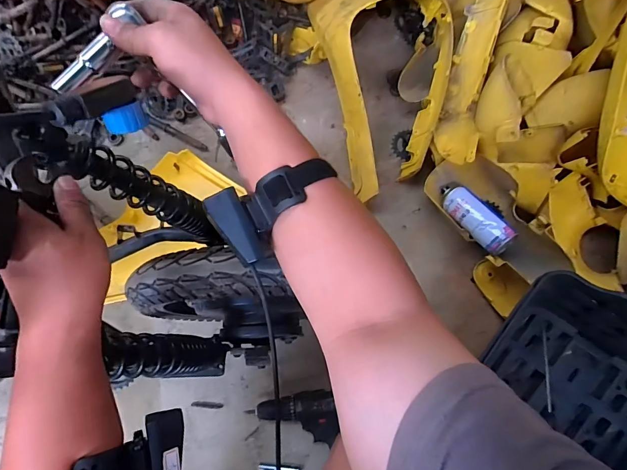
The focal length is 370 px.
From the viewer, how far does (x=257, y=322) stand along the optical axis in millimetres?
552

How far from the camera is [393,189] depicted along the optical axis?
88.2 cm

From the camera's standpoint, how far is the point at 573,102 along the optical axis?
2.601ft

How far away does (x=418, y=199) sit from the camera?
86.4cm

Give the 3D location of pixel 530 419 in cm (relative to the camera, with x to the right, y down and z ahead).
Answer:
(13.3, 11.3, 21.7)

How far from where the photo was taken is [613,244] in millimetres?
771

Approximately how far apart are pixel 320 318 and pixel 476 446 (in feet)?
0.493

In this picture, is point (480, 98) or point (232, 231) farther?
point (480, 98)

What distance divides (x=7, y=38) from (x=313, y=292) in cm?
113.0

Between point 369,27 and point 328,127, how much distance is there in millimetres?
329

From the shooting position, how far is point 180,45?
0.321 meters

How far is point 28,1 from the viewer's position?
97.4cm

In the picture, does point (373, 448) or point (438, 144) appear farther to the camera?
point (438, 144)

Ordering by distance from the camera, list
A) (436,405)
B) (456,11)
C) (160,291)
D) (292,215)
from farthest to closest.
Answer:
1. (456,11)
2. (160,291)
3. (292,215)
4. (436,405)

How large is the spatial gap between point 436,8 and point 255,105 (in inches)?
29.94

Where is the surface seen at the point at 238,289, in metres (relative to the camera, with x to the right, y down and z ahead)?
(-0.086, 0.063, 0.417)

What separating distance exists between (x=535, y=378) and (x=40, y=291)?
733 mm

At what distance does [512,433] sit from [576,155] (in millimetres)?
744

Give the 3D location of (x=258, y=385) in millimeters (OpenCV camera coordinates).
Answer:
(-113, 309, 737)

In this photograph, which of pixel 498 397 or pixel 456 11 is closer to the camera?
pixel 498 397

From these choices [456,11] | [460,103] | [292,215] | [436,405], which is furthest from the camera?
[456,11]

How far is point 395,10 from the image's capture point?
3.489ft

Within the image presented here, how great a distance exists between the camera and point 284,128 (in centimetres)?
32.4
